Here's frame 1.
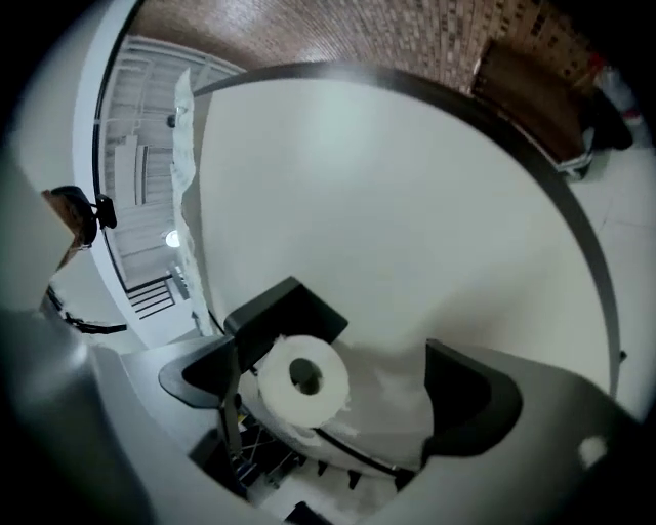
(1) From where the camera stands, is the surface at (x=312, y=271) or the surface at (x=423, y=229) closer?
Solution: It looks like the surface at (x=423, y=229) is nearer.
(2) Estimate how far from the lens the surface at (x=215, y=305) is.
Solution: I'd estimate 545 mm.
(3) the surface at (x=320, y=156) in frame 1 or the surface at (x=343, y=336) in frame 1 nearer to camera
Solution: The closer one is the surface at (x=320, y=156) in frame 1.
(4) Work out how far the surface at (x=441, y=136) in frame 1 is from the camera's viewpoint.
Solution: The camera is 78 mm from the surface at (x=441, y=136) in frame 1.
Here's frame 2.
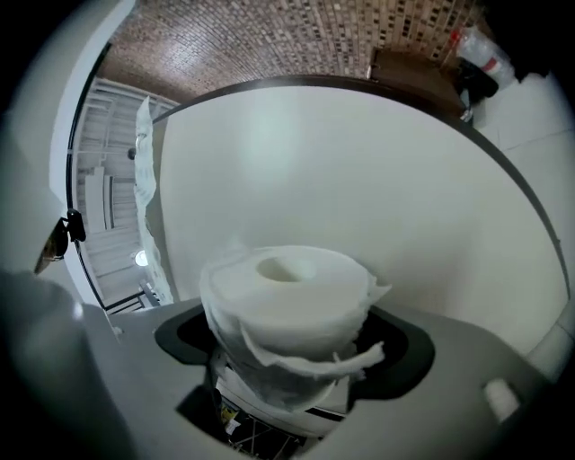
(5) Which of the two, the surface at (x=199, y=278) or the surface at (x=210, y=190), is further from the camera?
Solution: Farther: the surface at (x=199, y=278)
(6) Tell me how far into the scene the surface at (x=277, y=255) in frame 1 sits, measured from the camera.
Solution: 214 mm, roughly.
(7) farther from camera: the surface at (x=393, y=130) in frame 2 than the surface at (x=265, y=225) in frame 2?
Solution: no
